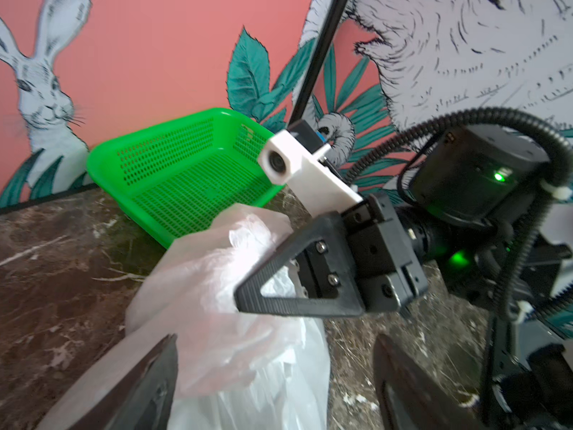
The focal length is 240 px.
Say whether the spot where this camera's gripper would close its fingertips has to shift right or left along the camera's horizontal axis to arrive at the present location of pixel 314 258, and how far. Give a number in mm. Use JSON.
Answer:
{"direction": "right", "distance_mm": 25}

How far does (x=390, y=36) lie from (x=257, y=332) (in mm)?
750

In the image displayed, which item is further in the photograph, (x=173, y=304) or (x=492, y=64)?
(x=492, y=64)

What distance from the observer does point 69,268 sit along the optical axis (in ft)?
1.10

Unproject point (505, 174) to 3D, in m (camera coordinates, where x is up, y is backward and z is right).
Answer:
(0.024, -0.158, 0.135)

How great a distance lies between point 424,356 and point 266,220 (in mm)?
439

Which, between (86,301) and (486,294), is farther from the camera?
(86,301)

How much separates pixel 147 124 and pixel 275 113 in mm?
420

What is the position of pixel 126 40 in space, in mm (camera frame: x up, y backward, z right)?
(269, -373, -264)

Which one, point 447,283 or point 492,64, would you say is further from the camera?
point 492,64

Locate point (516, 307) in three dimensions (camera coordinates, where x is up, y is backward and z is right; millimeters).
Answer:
(-68, -205, 181)

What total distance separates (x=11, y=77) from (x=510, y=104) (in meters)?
0.88

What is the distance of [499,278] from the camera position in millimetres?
185

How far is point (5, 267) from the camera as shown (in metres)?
0.31

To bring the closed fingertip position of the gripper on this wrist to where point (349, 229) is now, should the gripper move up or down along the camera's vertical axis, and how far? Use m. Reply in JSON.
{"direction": "up", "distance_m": 0.038}

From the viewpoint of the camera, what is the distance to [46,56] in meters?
0.31

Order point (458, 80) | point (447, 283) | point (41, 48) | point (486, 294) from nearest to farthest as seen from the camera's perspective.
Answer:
point (486, 294)
point (447, 283)
point (41, 48)
point (458, 80)

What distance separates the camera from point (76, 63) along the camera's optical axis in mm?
341

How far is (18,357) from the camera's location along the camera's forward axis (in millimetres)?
260

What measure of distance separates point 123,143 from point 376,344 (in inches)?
18.59

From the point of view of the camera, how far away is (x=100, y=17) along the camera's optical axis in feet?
1.09

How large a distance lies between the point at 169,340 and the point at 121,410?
27mm

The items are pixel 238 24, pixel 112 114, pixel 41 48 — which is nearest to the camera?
pixel 41 48

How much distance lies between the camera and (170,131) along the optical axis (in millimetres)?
480

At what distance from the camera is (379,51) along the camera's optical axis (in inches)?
25.77

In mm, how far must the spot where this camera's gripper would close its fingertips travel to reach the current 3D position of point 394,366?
43

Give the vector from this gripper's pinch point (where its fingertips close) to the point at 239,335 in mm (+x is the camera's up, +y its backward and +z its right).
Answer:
(-14, -38, -21)
